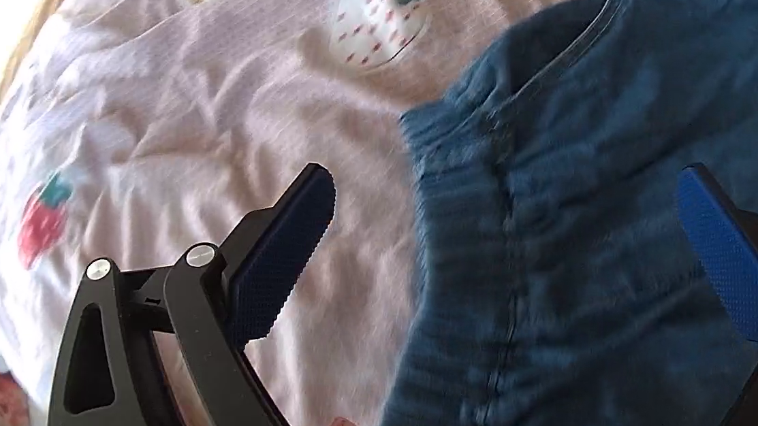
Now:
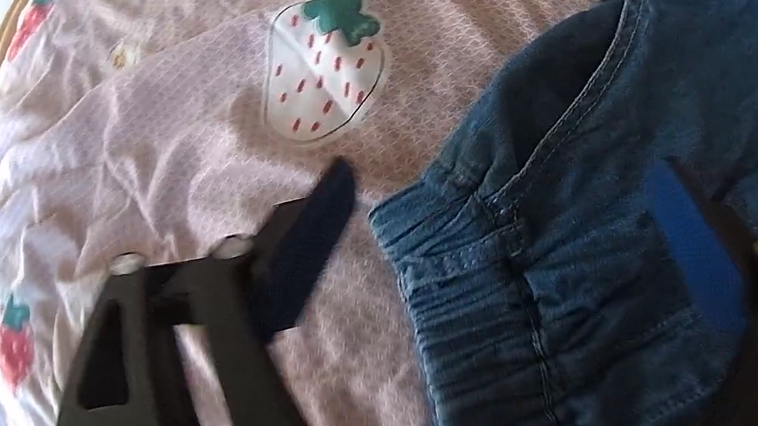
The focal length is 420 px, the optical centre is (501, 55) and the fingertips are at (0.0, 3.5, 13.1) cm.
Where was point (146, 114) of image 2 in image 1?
[223, 37]
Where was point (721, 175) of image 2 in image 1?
[670, 132]
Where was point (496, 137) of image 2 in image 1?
[499, 70]
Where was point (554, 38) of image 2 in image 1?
[552, 13]
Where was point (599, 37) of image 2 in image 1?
[586, 17]
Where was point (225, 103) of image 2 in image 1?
[294, 36]
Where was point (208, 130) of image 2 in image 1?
[279, 53]
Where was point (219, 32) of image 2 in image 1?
out of view
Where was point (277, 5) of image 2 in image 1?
out of view
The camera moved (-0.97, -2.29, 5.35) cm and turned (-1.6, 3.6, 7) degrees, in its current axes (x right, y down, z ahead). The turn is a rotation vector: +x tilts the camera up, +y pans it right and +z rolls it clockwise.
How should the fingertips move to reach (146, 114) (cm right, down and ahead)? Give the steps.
In image 1: (223, 37)
Lens distortion: too large to triangulate
Estimated depth ~ 14.5 cm
Right of the camera ~ -16.9 cm
Down from the camera ~ 2.8 cm
Offset = (right, down, depth) - fingertips = (-16.9, 2.8, 14.5) - (0.0, 3.5, 13.1) = (-16.9, -0.7, 1.4) cm
Would the fingertips close on that exact spot? no
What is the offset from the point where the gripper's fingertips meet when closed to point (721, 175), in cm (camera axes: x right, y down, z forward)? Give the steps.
In image 1: (670, 132)
Lens distortion: too large to triangulate
Estimated depth ~ 13.6 cm
Right of the camera ~ 8.2 cm
Down from the camera ~ 4.5 cm
Offset = (right, down, depth) - fingertips = (8.2, 4.5, 13.6) - (0.0, 3.5, 13.1) = (8.2, 1.0, 0.5) cm
Would the fingertips close on that exact spot? no
